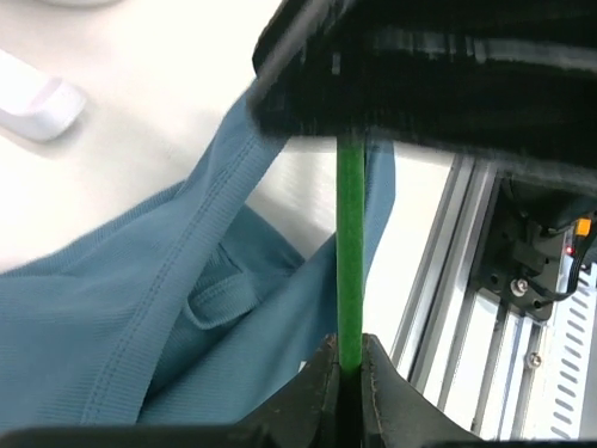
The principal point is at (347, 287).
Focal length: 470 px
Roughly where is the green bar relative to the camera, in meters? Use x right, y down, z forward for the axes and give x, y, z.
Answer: (0.001, -0.030, 0.105)
